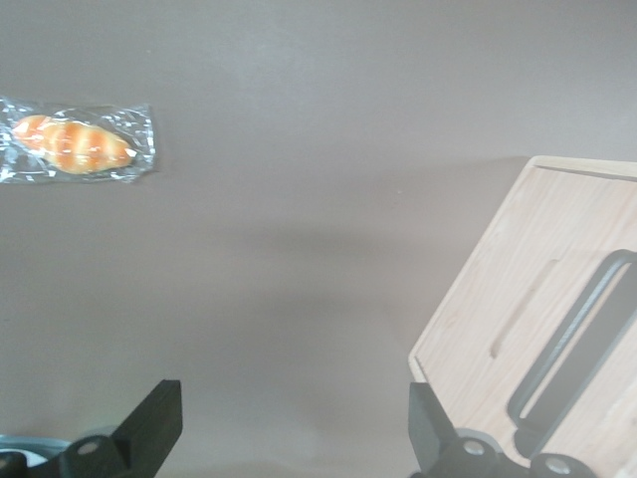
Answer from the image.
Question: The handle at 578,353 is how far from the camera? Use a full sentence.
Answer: The distance between the lens and the handle at 578,353 is 30.3 cm.

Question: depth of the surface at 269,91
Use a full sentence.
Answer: The distance from the camera to the surface at 269,91 comes out to 47.4 cm.

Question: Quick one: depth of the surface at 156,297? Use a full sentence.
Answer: The distance from the camera to the surface at 156,297 comes out to 53.6 cm.

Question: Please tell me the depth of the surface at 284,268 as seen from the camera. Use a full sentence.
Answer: The distance between the lens and the surface at 284,268 is 53.9 cm.

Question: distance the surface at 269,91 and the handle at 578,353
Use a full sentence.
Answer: The distance separating the surface at 269,91 and the handle at 578,353 is roughly 42.0 cm.

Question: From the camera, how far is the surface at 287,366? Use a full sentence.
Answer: The camera is separated from the surface at 287,366 by 58.5 cm.

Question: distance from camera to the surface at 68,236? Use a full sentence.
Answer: The surface at 68,236 lies at roughly 50.3 cm from the camera.

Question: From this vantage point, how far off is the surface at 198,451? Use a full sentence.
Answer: The surface at 198,451 is at a depth of 61.8 cm.

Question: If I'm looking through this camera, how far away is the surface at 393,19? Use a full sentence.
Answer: In camera coordinates, the surface at 393,19 has a depth of 46.1 cm.

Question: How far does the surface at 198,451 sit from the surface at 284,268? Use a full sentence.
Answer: A straight line from the surface at 284,268 to the surface at 198,451 would be 34.3 cm long.

